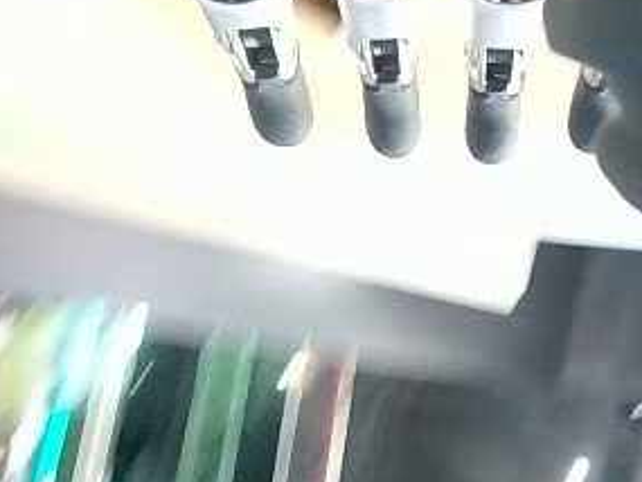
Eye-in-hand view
- the point at <474, 66>/the point at <553, 19> farther from lens: the point at <474, 66>
- the point at <544, 19>/the point at <293, 125> farther from lens: the point at <293, 125>
- the point at <494, 73> camera depth: 163 millimetres
- measured depth of the point at <284, 125>: 173 millimetres
